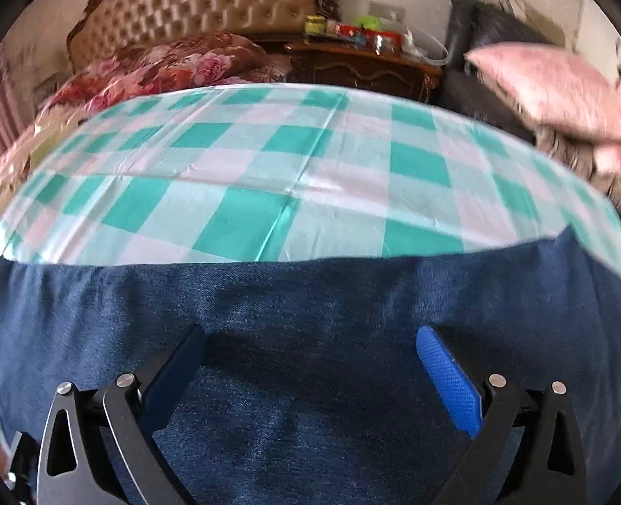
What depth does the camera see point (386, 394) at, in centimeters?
9.1

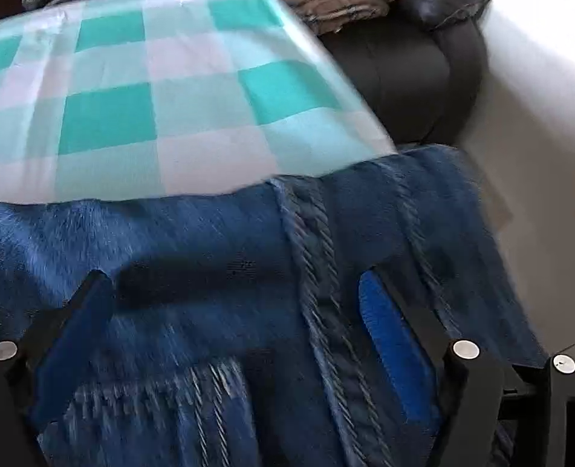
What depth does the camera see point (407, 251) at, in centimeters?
12.2

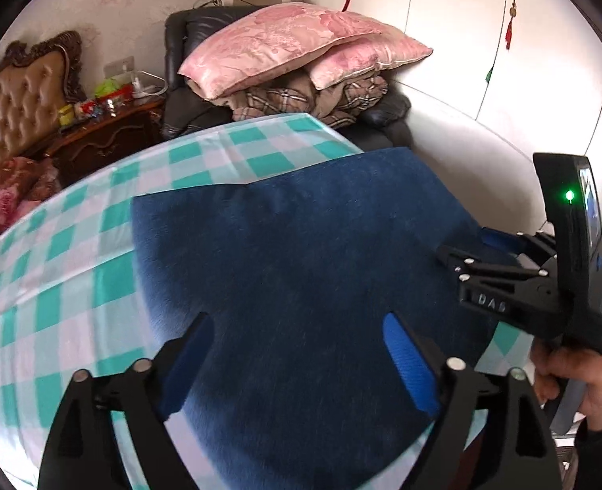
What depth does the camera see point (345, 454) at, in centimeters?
9.0

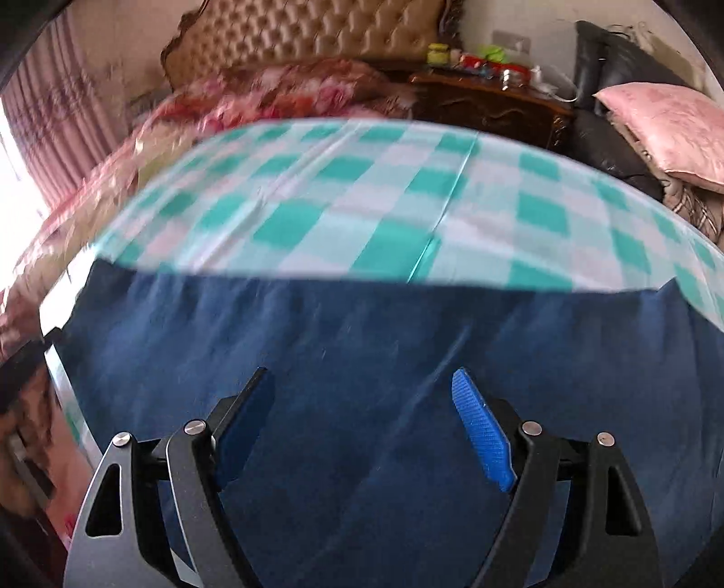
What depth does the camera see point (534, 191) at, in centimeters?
24.7

